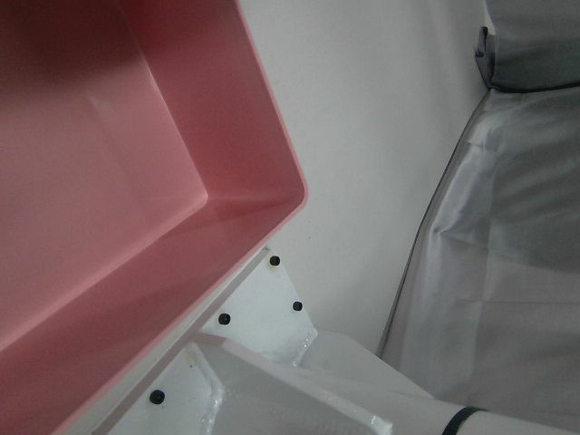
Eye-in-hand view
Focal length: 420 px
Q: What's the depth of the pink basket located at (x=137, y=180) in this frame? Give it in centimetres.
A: Around 31.6 cm.
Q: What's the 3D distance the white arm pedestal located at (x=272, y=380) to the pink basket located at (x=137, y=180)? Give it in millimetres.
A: They're about 178 mm apart.
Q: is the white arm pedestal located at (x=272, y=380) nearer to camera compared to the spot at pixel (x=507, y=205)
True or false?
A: True
